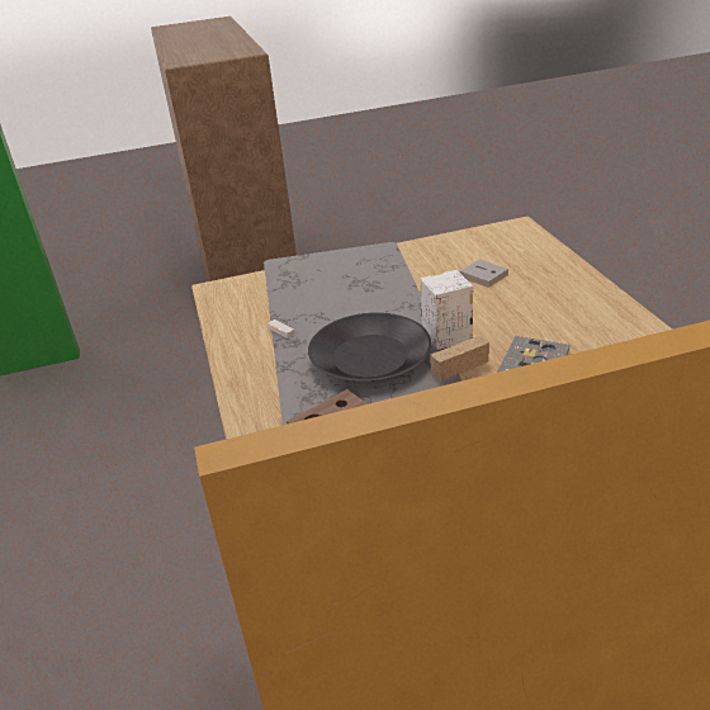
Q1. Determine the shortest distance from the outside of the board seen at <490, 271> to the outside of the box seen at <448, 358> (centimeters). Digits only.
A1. 21

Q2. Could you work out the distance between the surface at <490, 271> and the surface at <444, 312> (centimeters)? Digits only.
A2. 24

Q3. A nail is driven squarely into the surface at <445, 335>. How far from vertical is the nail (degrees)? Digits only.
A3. 90

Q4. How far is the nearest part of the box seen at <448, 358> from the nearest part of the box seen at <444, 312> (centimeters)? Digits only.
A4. 4

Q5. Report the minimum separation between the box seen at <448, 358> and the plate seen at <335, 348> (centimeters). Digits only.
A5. 1

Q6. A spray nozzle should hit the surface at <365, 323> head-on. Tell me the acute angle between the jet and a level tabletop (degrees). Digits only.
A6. 59

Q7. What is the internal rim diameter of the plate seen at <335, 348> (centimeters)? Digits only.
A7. 18

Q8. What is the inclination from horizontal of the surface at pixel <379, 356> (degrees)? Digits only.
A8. 0

